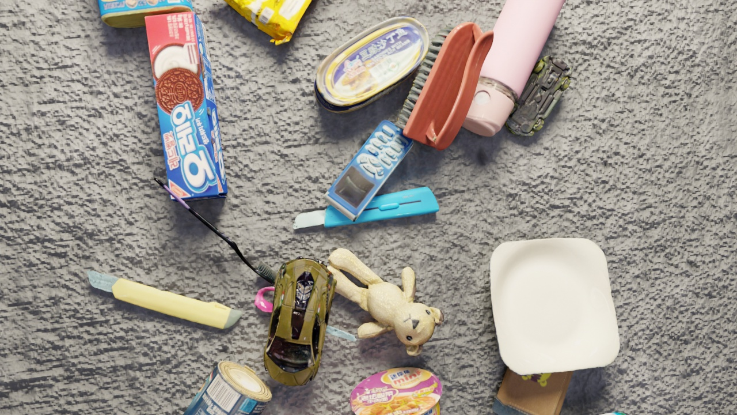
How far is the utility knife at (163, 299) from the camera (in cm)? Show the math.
Edge pixels: (88, 280), (238, 319)
True size across the view ≈ 18.3 cm
Size in the image = √((238 - 88)² + (319 - 280)²) = 155 px
Focal length ≈ 530 px
Distance from the camera = focal length · true size / size in the image = 530 · 18.3 / 155 = 62.6 cm
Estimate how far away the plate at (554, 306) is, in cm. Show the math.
Edge pixels: (554, 238), (554, 373)
True size across the view ≈ 17.0 cm
Size in the image = 373 - 238 = 135 px
Distance from the camera = focal length · true size / size in the image = 530 · 17.0 / 135 = 66.7 cm
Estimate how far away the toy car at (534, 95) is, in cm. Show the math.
Edge pixels: (560, 59), (520, 135)
True size across the view ≈ 10.9 cm
Size in the image = √((560 - 520)² + (135 - 59)²) = 86 px
Distance from the camera = focal length · true size / size in the image = 530 · 10.9 / 86 = 67.2 cm
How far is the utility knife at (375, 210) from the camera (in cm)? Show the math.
Edge pixels: (293, 222), (436, 198)
True size across the view ≈ 17.9 cm
Size in the image = √((436 - 293)² + (222 - 198)²) = 145 px
Distance from the camera = focal length · true size / size in the image = 530 · 17.9 / 145 = 65.4 cm
